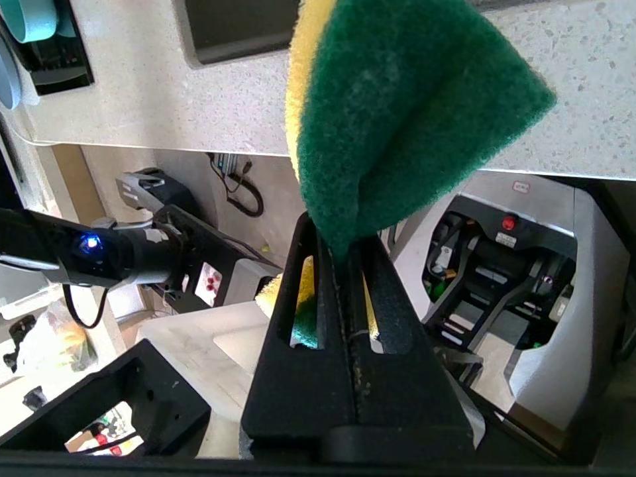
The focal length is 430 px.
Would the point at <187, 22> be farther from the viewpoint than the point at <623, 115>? yes
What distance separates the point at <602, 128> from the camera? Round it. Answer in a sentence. The estimated depth of the point at <602, 128> from the camera is 0.24 metres.
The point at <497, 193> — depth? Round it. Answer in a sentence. The depth of the point at <497, 193> is 0.94 metres.
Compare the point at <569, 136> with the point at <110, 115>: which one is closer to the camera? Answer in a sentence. Between the point at <569, 136> and the point at <110, 115>, the one closer to the camera is the point at <569, 136>.
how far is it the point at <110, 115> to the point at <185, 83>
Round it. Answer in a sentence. The point at <185, 83> lies at a distance from the point at <110, 115> of about 0.25 metres.
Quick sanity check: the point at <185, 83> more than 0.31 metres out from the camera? yes
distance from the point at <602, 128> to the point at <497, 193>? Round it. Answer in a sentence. The point at <602, 128> and the point at <497, 193> sit about 0.74 metres from each other.
